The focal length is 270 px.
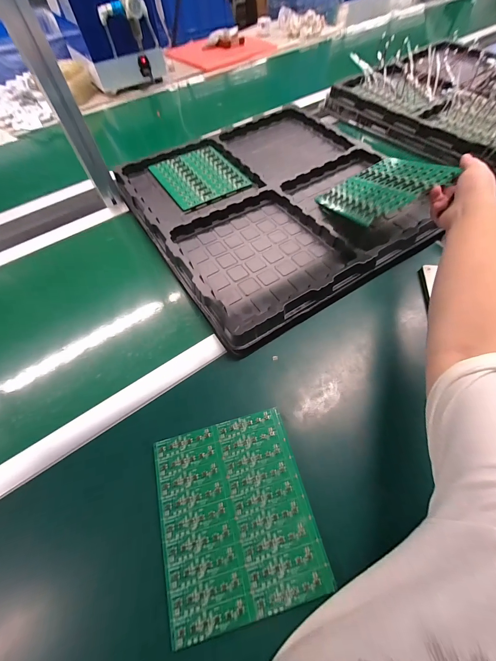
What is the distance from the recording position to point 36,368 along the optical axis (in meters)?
1.116

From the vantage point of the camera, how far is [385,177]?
1.682 feet

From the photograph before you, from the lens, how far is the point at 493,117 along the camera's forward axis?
64.5 centimetres

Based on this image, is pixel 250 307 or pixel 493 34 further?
pixel 493 34

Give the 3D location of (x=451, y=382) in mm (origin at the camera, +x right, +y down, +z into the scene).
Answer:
(180, 46, 239)

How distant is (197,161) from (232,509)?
0.717 metres

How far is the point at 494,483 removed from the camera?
0.178m

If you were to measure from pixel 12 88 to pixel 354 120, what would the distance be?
1076mm

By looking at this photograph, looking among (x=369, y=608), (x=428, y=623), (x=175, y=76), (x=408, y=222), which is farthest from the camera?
(x=175, y=76)

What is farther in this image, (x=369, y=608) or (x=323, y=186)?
(x=323, y=186)

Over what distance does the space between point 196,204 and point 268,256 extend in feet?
0.709

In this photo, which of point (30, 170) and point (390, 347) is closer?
point (390, 347)

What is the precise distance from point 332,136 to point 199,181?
1.200 ft

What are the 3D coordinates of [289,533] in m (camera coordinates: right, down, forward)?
(0.047, 0.232, 0.308)

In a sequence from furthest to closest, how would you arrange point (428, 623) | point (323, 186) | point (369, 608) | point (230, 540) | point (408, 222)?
point (323, 186) > point (408, 222) > point (230, 540) > point (369, 608) > point (428, 623)

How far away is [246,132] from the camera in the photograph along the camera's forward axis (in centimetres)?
72.2

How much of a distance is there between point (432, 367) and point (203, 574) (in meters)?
0.329

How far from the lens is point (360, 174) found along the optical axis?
22.23 inches

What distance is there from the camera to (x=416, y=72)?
75.7 centimetres

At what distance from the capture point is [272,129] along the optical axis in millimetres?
730

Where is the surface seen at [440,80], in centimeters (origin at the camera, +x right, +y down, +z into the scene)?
(51.3, -66.9, 72.0)

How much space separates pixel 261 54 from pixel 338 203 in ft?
3.385

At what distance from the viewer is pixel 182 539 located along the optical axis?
0.309 m
